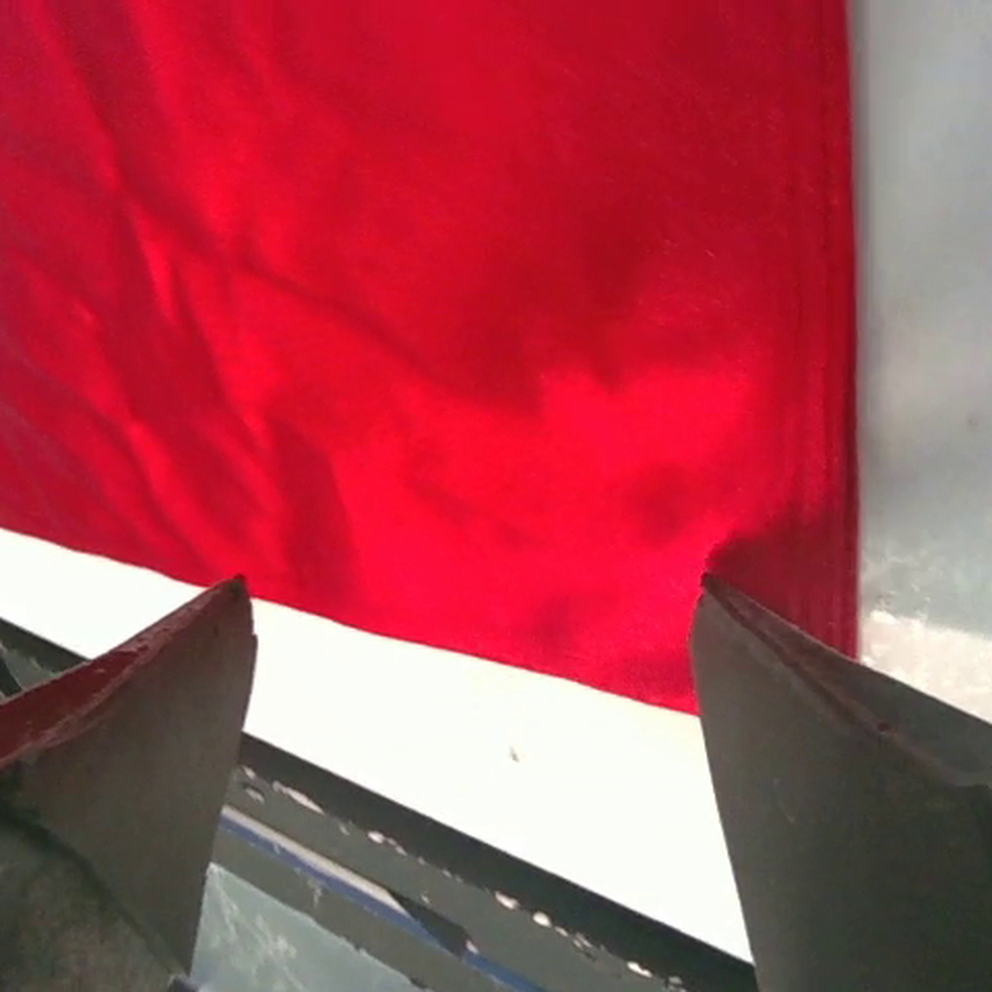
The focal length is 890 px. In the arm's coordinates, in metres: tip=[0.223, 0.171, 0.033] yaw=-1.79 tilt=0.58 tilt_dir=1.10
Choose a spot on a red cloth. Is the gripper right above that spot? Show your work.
Red cloth: at (323, 298)
Where the gripper would land: (542, 513)
Offset right in the image ≈ -0.047 m
Offset up in the image ≈ 0.031 m
Image right, in the arm's axes = (cos(yaw), sin(yaw)) = (cos(-1.79), sin(-1.79)) = (-0.217, -0.976)
Image up, in the arm's axes = (-sin(yaw), cos(yaw)) = (0.976, -0.217)
Move = offset right · image right + offset up · image up = -0.047 · (-0.217, -0.976) + 0.031 · (0.976, -0.217) = (0.040, 0.039) m
Goal = tip + move = (0.223, 0.171) + (0.040, 0.039) = (0.263, 0.210) m
Length of the move = √(0.040² + 0.039²) = 0.056 m
Lined up (within 0.02 m)? 0.056 ≥ 0.02, so no
